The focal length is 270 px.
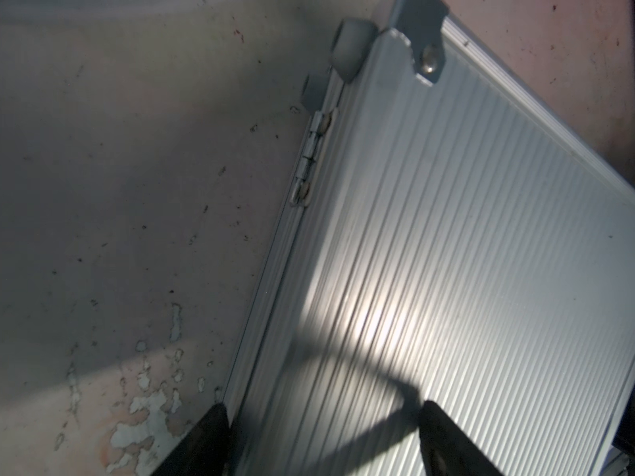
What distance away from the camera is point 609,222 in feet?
0.378

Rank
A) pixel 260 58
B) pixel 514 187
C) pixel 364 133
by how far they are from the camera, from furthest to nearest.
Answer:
1. pixel 260 58
2. pixel 514 187
3. pixel 364 133

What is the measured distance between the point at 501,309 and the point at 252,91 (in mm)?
129

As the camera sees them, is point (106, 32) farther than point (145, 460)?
No

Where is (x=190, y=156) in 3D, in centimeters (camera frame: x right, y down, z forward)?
(-5.2, -3.1, 11.3)

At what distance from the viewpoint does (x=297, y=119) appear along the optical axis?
12.4cm

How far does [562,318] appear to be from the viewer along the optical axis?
111mm

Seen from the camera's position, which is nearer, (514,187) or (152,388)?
(514,187)

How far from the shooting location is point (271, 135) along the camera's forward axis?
12.1cm

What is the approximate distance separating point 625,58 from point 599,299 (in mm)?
192

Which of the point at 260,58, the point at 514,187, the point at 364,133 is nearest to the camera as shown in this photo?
the point at 364,133

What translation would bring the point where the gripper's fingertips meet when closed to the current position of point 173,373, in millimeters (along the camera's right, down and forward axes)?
(-69, 5, 29)

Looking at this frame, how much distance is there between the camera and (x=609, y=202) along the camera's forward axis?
11.3 centimetres

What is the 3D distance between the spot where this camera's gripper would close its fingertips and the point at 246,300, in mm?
56

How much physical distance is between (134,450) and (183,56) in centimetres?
16.0

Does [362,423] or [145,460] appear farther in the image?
[145,460]

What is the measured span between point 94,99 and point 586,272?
0.210m

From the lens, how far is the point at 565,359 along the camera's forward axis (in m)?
0.114

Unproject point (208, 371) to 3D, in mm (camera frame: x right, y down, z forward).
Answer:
(-51, 59, 127)

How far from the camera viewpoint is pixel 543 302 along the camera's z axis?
4.14 inches

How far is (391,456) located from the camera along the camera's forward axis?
3.28 inches

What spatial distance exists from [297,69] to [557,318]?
0.152 metres

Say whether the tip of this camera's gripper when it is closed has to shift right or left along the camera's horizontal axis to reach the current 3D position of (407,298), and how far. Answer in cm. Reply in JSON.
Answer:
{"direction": "right", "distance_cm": 2.4}

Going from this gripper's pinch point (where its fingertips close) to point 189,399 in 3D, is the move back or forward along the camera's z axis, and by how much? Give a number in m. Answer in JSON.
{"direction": "forward", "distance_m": 0.032}

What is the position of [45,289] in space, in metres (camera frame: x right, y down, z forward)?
(-0.102, 0.018, 0.104)

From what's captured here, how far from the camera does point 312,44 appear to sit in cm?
12.1
